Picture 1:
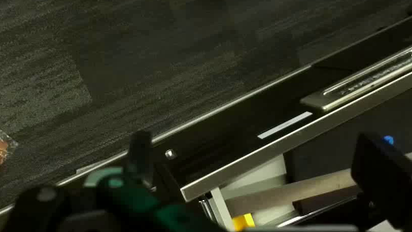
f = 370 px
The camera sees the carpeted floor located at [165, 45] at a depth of 119.5 cm.
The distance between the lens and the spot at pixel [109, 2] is 111.8 cm.
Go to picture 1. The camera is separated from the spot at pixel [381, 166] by 14.3 cm.
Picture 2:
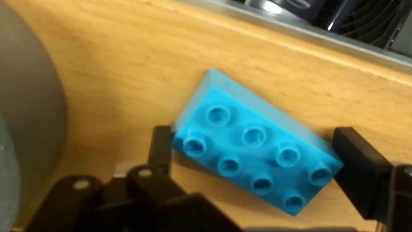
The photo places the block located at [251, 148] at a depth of 14.8 cm.
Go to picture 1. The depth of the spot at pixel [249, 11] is 126.5 cm.
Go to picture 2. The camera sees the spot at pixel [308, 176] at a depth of 15.2 cm.
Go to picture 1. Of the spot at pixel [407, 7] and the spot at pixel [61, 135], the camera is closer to the spot at pixel [61, 135].
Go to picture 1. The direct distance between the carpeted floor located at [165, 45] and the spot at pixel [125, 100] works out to 21.7 cm.
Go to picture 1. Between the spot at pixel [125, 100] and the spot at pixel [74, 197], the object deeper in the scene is the spot at pixel [125, 100].
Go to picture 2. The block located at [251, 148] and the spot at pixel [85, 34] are 8.1 cm apart.
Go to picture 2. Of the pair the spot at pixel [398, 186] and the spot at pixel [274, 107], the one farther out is the spot at pixel [274, 107].
